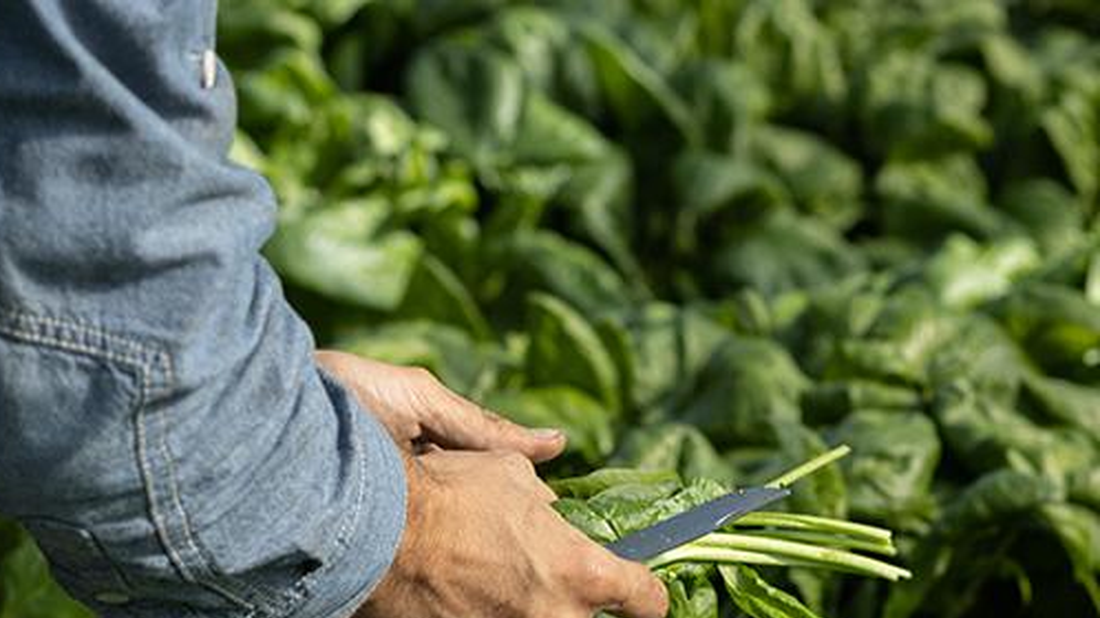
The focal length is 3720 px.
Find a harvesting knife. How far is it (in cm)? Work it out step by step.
Pixel: (694, 521)
Edges: (615, 552), (785, 488)
Span in pixels = √((785 - 615)² + (552 - 488)²) = 182 px
True span ≈ 8.2 cm
Distance from the camera = focal length × true span / span in pixels = 3720 × 8.2 / 182 = 167.6 cm
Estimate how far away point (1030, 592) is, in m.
2.340
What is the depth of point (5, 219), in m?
1.318
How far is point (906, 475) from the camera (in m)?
2.257
